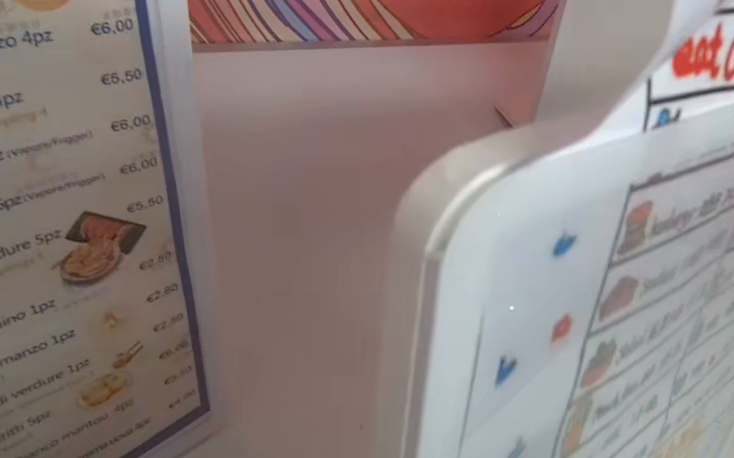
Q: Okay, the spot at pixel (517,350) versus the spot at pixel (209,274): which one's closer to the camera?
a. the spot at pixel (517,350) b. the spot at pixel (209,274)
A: a
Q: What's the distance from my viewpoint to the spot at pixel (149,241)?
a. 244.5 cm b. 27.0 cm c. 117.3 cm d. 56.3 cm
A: b
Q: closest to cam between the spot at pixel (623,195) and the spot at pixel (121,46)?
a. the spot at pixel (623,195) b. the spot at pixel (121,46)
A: a
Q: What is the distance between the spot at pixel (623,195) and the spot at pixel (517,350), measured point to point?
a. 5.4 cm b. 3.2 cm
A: b
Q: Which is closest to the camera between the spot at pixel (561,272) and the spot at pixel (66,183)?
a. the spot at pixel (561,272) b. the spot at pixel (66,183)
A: a
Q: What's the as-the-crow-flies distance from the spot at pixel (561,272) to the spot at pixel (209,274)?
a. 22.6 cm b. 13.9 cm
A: a
